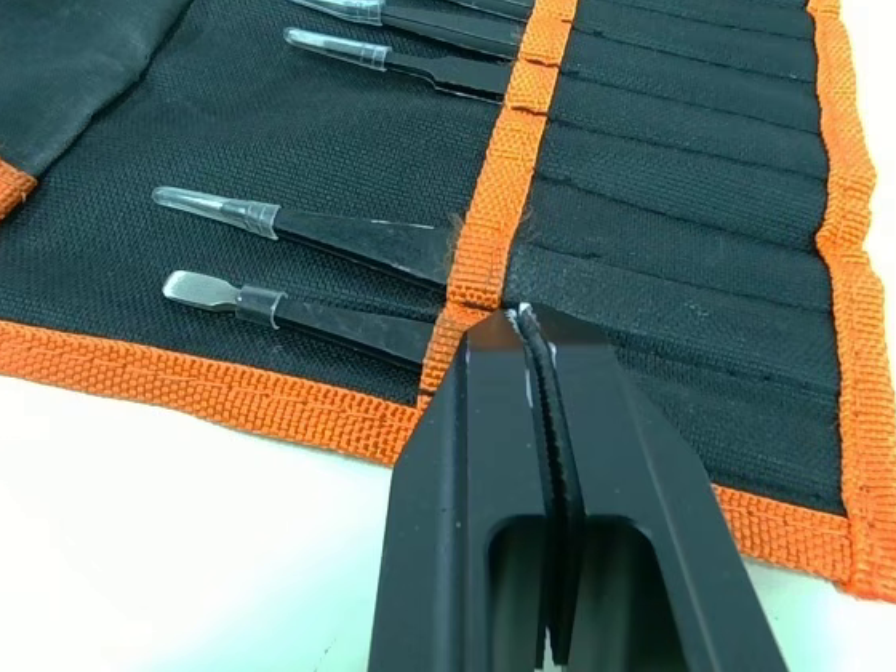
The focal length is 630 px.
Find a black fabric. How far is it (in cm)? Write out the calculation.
Pixel: (677, 204)
Endpoints: (527, 215), (825, 205)
Apparent size = √((825 − 527)² + (215 − 205)²) = 298 px
Real size ≈ 5.5 cm
Depth = focal length × real size / apparent size = 630 × 5.5 / 298 = 11.6 cm
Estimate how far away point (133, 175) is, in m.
0.117
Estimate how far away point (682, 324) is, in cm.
10.4
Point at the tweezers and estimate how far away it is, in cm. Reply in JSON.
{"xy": [496, 39], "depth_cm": 13.2}
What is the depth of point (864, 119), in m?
0.126
